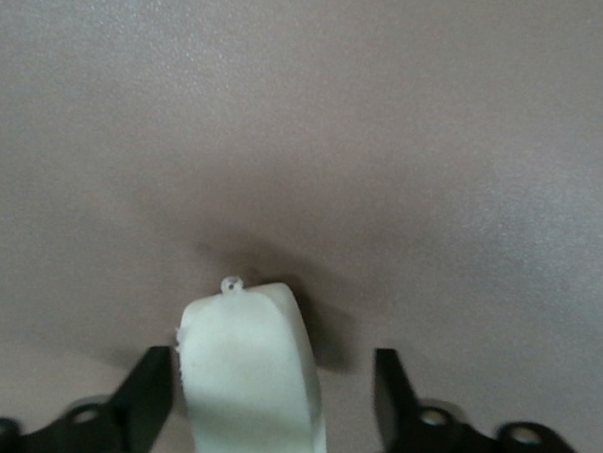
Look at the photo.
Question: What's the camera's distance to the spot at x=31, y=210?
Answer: 15.0cm

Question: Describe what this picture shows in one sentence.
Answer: A pale, smooth object with a small loop on its end lies on a plain greyish surface between two dark gripper fingers.

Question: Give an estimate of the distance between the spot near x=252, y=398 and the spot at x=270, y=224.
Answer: 5.3cm

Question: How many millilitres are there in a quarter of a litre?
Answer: There are 250 millilitres in a quarter of a litre.

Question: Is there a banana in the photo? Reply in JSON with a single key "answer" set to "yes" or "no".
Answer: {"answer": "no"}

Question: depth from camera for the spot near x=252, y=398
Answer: 13.2cm

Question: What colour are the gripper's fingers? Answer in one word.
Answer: Black

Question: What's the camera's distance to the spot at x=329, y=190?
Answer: 15.2cm

